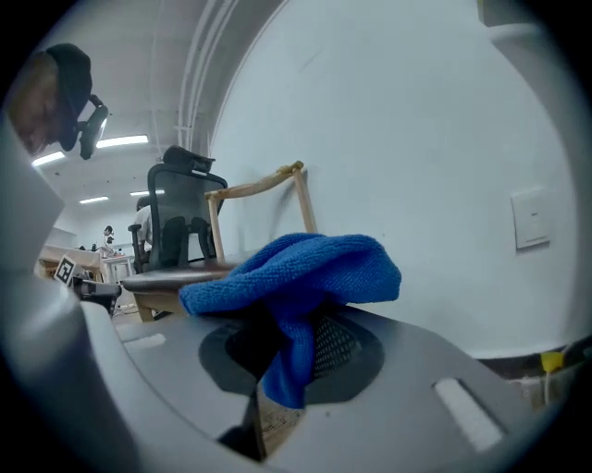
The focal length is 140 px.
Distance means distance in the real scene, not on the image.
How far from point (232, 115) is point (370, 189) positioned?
4.975 feet

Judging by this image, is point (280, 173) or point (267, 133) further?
point (267, 133)

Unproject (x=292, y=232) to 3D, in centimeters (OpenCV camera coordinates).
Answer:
(-1.4, -0.2, 53.9)

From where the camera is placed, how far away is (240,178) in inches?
37.13

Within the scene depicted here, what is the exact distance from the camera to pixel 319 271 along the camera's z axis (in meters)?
0.080

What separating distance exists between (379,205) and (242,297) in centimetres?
32.1

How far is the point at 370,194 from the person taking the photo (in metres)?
0.298

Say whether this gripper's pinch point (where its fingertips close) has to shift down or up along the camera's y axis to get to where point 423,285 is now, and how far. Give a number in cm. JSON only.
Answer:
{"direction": "down", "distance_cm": 5.9}

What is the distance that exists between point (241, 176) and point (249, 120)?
1.295 feet

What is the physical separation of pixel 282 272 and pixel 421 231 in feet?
0.975

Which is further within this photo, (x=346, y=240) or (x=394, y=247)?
(x=394, y=247)

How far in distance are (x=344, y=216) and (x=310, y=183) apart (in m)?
0.162

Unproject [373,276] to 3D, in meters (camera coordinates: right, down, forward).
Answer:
(0.046, 0.027, 0.076)

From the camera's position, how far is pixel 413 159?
0.213 m

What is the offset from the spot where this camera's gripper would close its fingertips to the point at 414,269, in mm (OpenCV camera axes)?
(255, 24, 130)

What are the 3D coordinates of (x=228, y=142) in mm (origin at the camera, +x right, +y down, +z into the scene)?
(-673, -887, 1154)

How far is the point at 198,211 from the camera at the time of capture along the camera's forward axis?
0.781m

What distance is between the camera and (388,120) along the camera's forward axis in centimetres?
22.8

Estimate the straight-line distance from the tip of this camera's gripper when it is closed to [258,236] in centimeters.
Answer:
71.9

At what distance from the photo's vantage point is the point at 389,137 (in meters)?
0.237

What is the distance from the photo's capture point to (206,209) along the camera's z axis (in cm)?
83.5

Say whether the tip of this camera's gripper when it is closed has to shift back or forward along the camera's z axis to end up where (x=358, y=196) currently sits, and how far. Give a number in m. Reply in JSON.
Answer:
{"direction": "forward", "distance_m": 0.215}

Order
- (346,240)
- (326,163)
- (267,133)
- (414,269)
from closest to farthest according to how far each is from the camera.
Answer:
(346,240)
(414,269)
(326,163)
(267,133)

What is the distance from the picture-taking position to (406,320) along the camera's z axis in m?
0.248

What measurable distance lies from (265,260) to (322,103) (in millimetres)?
508

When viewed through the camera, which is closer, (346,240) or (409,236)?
(346,240)

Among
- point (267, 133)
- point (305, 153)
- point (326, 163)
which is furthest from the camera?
point (267, 133)
